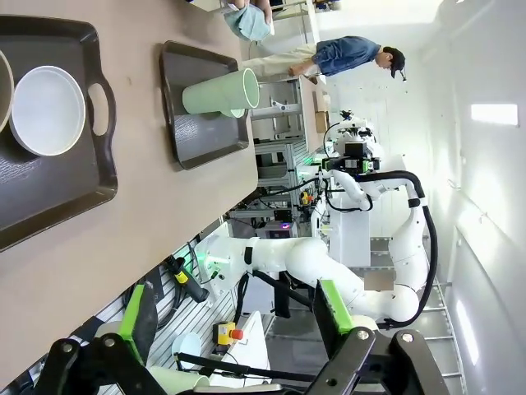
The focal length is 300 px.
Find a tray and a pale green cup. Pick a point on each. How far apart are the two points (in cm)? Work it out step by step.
Tray: pixel (44, 189), depth ≈ 33.3 cm
Pale green cup: pixel (228, 94), depth ≈ 58.2 cm
Offset across the image ≈ 30.8 cm
Depth offset = 58.2 − 33.3 = 24.9 cm
Straight-line distance = √(offset across the image² + depth offset²) = √(30.8² + 24.9²) = 39.6 cm
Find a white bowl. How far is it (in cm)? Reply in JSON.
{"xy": [48, 113], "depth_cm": 30.4}
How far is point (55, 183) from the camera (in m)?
0.350
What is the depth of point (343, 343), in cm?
9.7
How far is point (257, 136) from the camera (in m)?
3.596
